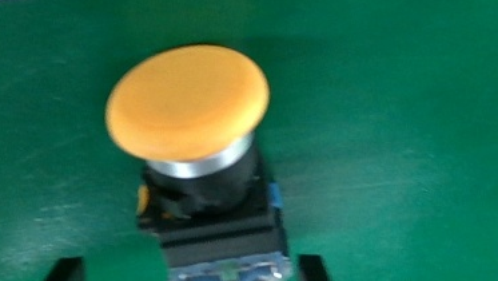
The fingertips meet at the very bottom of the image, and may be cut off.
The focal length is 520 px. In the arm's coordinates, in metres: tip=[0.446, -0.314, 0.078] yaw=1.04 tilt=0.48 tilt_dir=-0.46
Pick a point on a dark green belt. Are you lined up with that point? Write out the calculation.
Dark green belt: pixel (461, 92)
Spot straight below the gripper: (191, 279)
Gap right in the image ≈ 0.081 m
Gap up in the image ≈ 0.058 m
Image right, in the arm's axes = (cos(yaw), sin(yaw)) = (cos(1.04), sin(1.04)) = (0.506, 0.862)
Image up, in the arm's axes = (-sin(yaw), cos(yaw)) = (-0.862, 0.506)
Move = gap right · image right + gap up · image up = 0.081 · (0.506, 0.862) + 0.058 · (-0.862, 0.506) = (-0.009, 0.099) m
Goal = tip + move = (0.446, -0.314) + (-0.009, 0.099) = (0.437, -0.215) m
Length of the move = √((-0.009)² + 0.099²) = 0.099 m
Lined up (within 0.02 m)? 0.099 ≥ 0.02, so no
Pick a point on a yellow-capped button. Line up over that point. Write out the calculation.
Yellow-capped button: pixel (190, 107)
Spot straight below the gripper: (191, 279)
Gap right in the image ≈ 0.004 m
Gap up in the image ≈ 0.068 m
Image right, in the arm's axes = (cos(yaw), sin(yaw)) = (cos(1.04), sin(1.04)) = (0.506, 0.862)
Image up, in the arm's axes = (-sin(yaw), cos(yaw)) = (-0.862, 0.506)
Move = gap right · image right + gap up · image up = 0.004 · (0.506, 0.862) + 0.068 · (-0.862, 0.506) = (-0.057, 0.038) m
Goal = tip + move = (0.446, -0.314) + (-0.057, 0.038) = (0.389, -0.276) m
Length of the move = √((-0.057)² + 0.038²) = 0.069 m
Lined up to begin with (within 0.02 m)? 0.069 ≥ 0.02, so no
